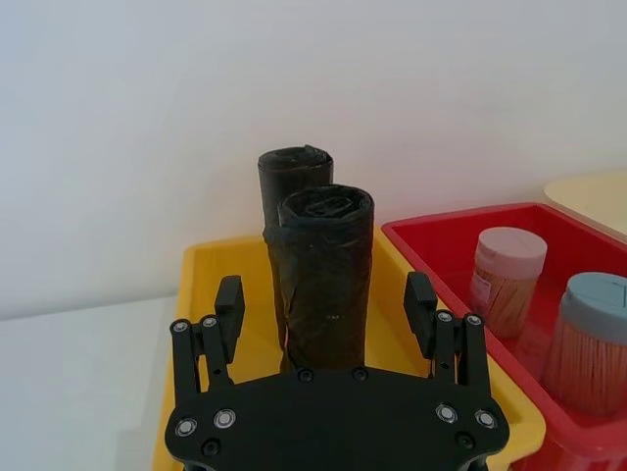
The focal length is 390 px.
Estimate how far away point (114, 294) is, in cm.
39.8
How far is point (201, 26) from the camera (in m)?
0.294
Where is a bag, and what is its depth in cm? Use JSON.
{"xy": [325, 255], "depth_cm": 17.1}
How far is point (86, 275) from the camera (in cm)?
38.1
